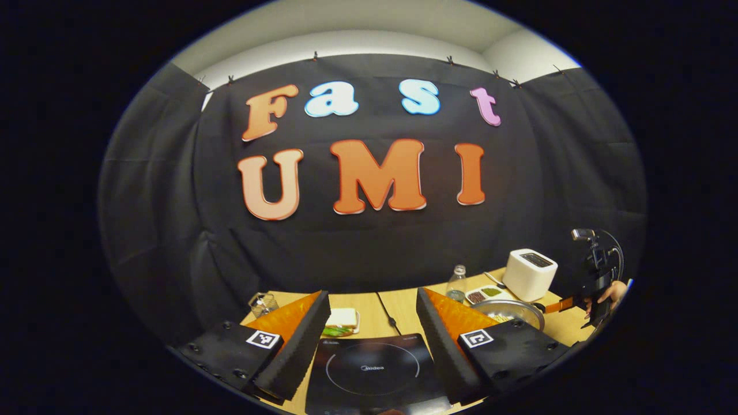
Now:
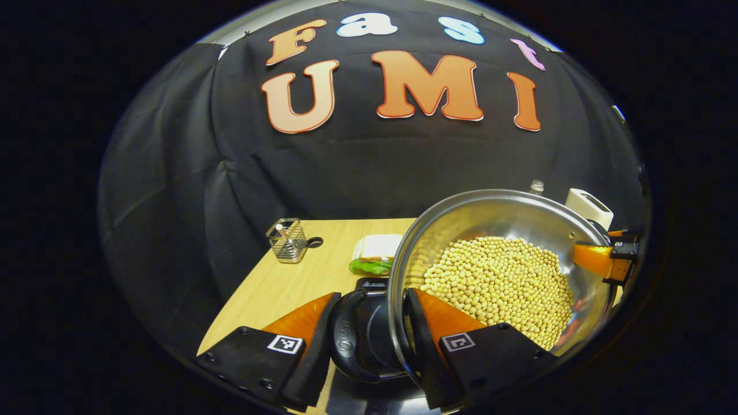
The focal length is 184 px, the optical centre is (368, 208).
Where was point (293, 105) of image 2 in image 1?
[264, 192]
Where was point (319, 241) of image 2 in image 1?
hidden
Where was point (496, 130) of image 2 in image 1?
[439, 212]
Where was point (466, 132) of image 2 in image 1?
[411, 220]
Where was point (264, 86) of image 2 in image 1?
[240, 165]
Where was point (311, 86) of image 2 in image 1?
[279, 175]
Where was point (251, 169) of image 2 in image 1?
[230, 242]
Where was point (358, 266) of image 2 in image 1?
hidden
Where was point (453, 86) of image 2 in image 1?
[399, 177]
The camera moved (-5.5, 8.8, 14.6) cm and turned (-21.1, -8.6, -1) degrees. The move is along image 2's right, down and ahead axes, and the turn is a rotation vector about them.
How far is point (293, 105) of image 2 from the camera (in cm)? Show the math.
Same point in image 1: (264, 192)
Lens distortion: too large to triangulate
Depth ≈ 52.4 cm
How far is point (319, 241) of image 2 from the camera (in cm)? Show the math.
Same point in image 1: hidden, so can't triangulate
Depth ≈ 56.2 cm
